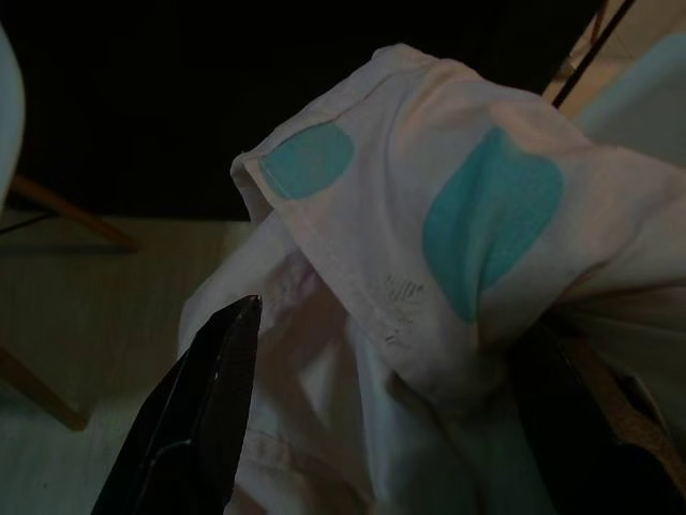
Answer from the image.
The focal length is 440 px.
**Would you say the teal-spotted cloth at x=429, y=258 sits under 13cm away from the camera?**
Yes

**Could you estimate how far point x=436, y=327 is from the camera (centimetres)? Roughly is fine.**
9

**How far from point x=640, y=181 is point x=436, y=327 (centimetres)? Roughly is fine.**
5

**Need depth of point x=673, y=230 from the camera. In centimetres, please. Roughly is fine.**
8

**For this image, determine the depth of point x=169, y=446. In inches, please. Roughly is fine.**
3

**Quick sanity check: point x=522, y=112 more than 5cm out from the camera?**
Yes

